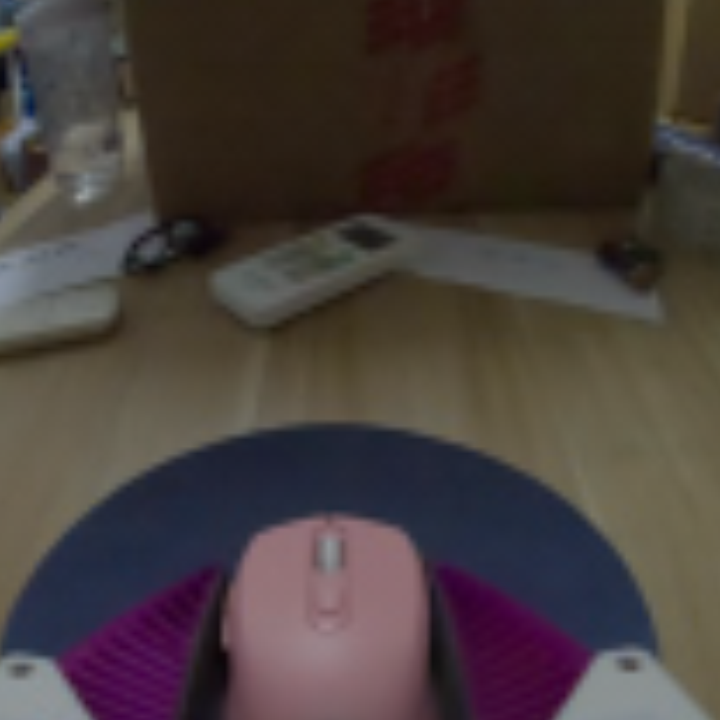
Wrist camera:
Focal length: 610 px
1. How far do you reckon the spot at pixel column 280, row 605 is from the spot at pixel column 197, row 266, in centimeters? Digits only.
29.4
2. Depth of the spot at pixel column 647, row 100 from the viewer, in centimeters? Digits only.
42.8
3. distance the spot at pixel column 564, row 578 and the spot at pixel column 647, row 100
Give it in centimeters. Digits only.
40.3
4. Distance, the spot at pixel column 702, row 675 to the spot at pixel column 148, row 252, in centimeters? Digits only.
41.1
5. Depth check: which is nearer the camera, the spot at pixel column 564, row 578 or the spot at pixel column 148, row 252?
spot at pixel column 564, row 578
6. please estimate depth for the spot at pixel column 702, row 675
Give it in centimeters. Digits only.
16.8
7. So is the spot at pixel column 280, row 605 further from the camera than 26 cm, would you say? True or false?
False.
